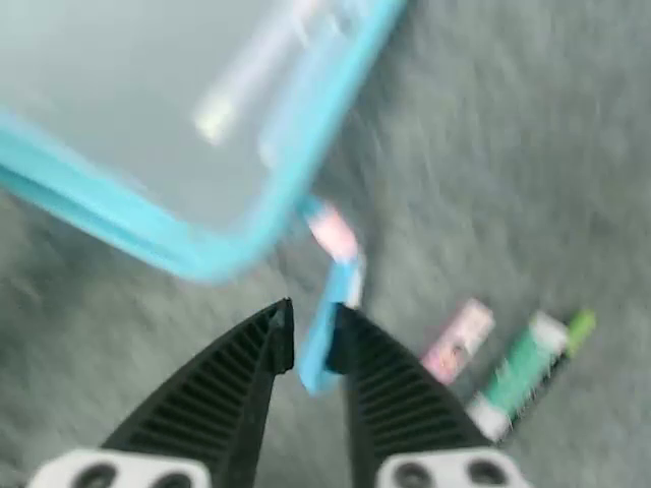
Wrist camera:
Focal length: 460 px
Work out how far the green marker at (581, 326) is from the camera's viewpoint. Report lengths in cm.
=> approx. 27.7 cm
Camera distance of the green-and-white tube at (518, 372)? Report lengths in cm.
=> approx. 26.4 cm
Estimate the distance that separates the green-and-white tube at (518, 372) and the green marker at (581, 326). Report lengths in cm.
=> approx. 5.1 cm
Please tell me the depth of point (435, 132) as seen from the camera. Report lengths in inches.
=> approx. 10.1 in
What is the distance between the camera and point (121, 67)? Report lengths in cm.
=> approx. 23.2 cm
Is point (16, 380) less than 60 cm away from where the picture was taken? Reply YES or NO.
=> YES
